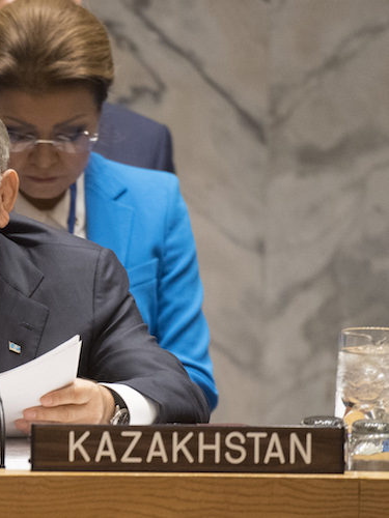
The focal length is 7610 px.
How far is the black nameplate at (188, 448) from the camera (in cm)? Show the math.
Endpoints: (30, 448), (343, 448)
Actual span ≈ 31.9 cm
Span in pixels = 343 − 30 = 313 px
Depth = focal length × actual span / span in pixels = 7610 × 31.9 / 313 = 775.6 cm
